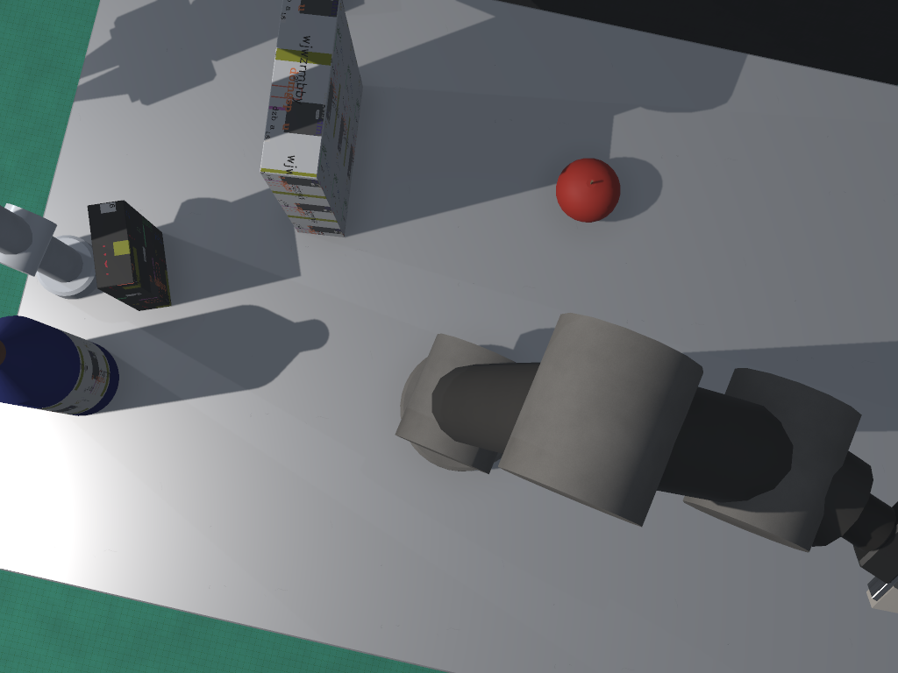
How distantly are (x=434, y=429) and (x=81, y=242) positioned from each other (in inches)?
19.12

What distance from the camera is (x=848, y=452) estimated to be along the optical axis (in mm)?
1045

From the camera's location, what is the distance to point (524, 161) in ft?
5.001

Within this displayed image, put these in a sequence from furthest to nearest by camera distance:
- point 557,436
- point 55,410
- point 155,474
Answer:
point 155,474 → point 55,410 → point 557,436

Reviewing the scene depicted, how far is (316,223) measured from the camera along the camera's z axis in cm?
144.4

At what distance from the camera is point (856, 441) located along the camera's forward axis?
148.4cm

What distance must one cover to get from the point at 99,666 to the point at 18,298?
70.7cm

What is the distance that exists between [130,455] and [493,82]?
61.5 cm

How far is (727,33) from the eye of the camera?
2.344 meters

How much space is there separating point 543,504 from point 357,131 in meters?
0.493

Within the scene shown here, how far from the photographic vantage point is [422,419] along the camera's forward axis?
1.332 metres

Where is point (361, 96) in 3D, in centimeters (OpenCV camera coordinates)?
(-10.5, -28.7, 153.3)

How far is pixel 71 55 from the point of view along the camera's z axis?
97.93 inches

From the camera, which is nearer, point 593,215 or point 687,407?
point 687,407

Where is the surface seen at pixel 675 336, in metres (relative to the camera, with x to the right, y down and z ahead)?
(0.266, 0.001, 1.499)

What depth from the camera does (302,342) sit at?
150.1cm

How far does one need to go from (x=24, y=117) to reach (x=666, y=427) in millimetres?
1934

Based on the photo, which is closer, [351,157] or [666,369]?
[666,369]

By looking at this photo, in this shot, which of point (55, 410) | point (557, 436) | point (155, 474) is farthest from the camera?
point (155, 474)

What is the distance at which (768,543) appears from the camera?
1.471 m

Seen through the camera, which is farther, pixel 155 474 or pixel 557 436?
pixel 155 474

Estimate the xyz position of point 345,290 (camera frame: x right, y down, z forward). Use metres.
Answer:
(-0.122, -0.054, 1.508)

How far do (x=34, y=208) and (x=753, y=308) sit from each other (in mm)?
1509
